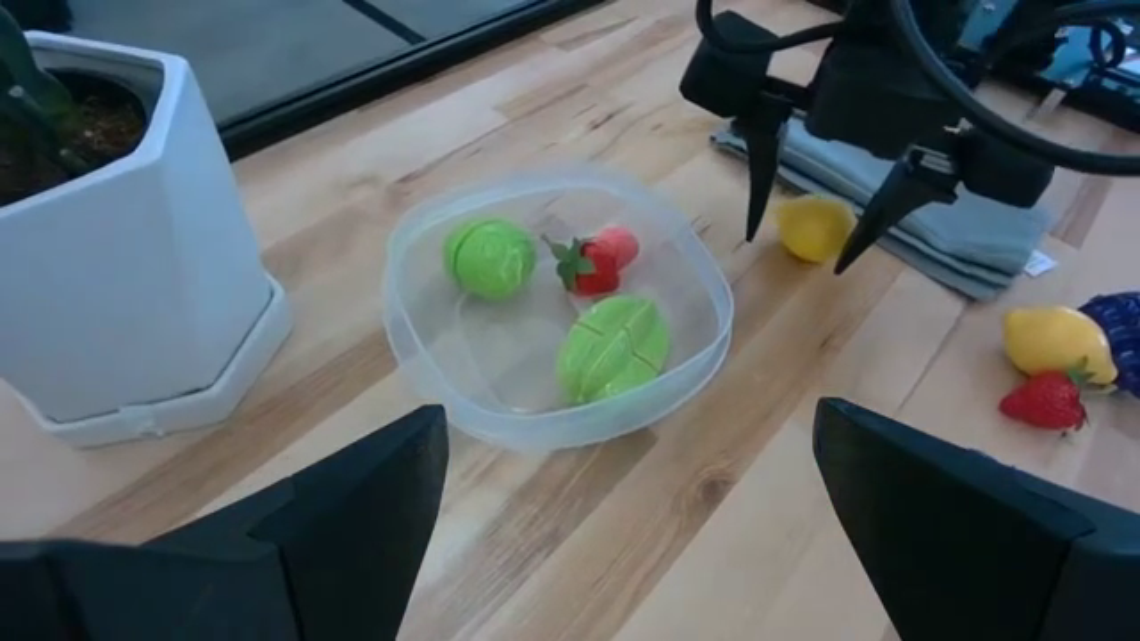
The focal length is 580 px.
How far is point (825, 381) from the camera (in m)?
0.336
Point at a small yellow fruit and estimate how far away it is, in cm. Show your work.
Pixel: (814, 227)
Edges: (815, 194), (815, 262)
Size in pixels = 262 - 194 = 68 px
Real size ~ 4.4 cm
Depth = focal length * real size / size in pixels = 580 * 4.4 / 68 = 37.5 cm
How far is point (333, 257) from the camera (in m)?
0.370
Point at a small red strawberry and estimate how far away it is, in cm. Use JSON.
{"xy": [602, 259], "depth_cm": 34.4}
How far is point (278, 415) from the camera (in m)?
0.300
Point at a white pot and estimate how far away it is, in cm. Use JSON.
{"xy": [132, 250], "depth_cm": 21.7}
